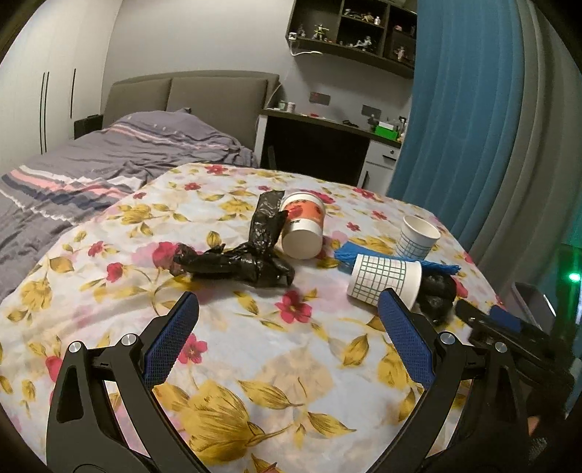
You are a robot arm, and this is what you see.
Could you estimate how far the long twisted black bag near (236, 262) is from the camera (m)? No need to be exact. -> 0.23 m.
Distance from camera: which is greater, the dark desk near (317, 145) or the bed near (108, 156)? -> The dark desk.
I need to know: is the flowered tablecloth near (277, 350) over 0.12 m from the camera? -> Yes.
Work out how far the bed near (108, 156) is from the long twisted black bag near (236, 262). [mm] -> 1318 mm.
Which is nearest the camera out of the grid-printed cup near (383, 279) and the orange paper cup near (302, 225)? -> The grid-printed cup.
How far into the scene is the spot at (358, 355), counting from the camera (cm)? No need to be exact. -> 19 cm.
